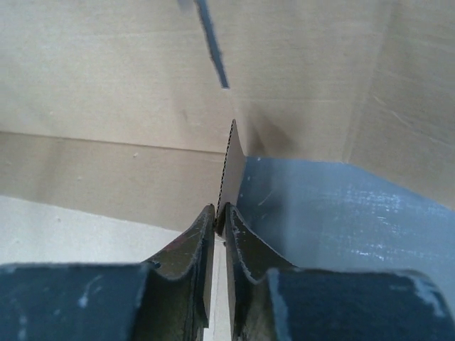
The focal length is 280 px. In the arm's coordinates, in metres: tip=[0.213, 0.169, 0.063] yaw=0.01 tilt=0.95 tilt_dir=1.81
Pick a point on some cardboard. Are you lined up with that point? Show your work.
Cardboard: pixel (338, 81)
Going straight down, the gripper lands at: (243, 204)
Gap right in the image ~ 0.059 m
Gap up in the image ~ 0.061 m
Image right, in the arm's axes = (cos(yaw), sin(yaw)) = (cos(0.01), sin(0.01)) = (1.000, 0.010)
Image up, in the arm's axes = (-sin(yaw), cos(yaw)) = (-0.010, 1.000)
Move = gap right * image right + gap up * image up = 0.059 * (1.000, 0.010) + 0.061 * (-0.010, 1.000) = (0.058, 0.062) m
New position = tip + move = (0.213, 0.169) + (0.058, 0.062) = (0.271, 0.231) m
Length of the move = sqrt(0.058**2 + 0.062**2) = 0.085 m
Lined up (within 0.02 m)? 0.085 >= 0.02, so no
